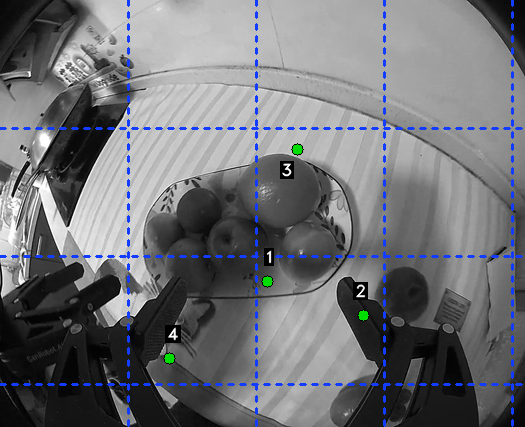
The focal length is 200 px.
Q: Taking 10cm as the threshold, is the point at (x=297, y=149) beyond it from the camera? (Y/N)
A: Y
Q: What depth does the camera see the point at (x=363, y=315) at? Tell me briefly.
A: The point at (x=363, y=315) sits about 8.0cm away.
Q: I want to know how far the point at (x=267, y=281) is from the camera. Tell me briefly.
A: 22.4cm.
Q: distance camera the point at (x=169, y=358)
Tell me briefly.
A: I'd say 24.0cm.
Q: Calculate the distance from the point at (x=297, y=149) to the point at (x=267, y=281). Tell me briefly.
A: 18.0cm
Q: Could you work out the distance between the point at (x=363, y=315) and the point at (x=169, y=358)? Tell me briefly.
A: About 29.7cm, straight-line.
